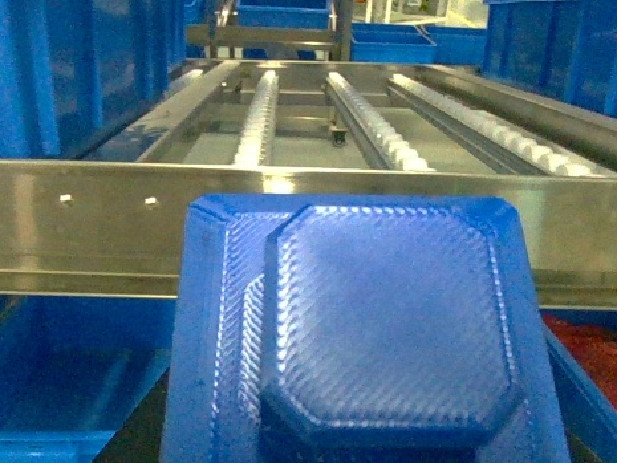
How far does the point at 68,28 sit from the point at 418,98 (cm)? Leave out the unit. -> 68.5
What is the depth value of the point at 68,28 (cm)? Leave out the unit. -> 40.1
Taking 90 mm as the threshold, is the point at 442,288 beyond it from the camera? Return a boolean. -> False
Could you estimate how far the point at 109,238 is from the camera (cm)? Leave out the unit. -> 33.8
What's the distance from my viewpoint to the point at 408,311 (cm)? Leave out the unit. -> 6.1
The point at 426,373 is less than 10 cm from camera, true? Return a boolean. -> True
